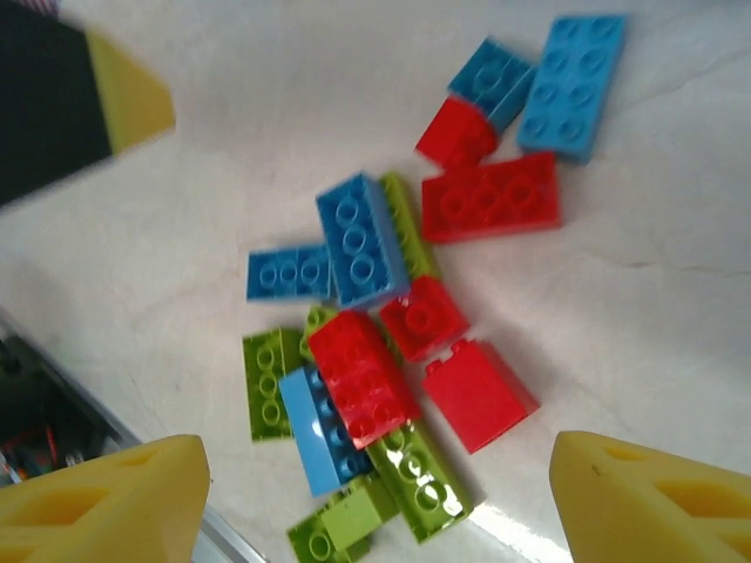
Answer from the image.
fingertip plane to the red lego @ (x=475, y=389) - 9.1 cm
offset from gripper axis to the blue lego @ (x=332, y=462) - left: 2.1 cm, then down: 11.0 cm
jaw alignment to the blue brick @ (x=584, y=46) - right: 9.6 cm, then up: 7.7 cm
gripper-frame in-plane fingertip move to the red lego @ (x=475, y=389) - right: 4.4 cm, then down: 5.7 cm
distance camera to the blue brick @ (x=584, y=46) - 20.8 cm
